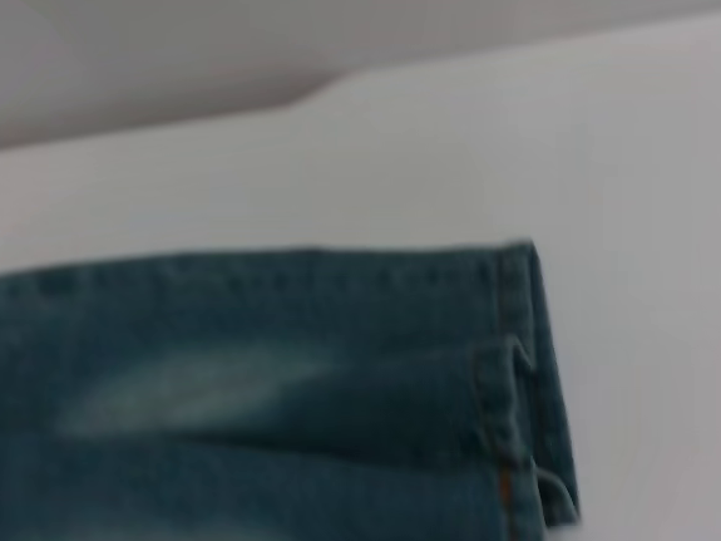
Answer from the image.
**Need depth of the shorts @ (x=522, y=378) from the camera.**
That's 36.4 centimeters.

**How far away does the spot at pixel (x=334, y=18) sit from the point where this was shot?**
Approximately 49.9 centimeters.

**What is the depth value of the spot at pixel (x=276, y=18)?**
Somewhere near 50.2 centimeters.

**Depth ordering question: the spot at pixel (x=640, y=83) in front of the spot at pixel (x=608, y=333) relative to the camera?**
No.

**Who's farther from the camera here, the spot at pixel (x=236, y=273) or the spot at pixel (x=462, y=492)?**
The spot at pixel (x=236, y=273).

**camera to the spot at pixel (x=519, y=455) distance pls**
Roughly 32.5 centimeters from the viewpoint.

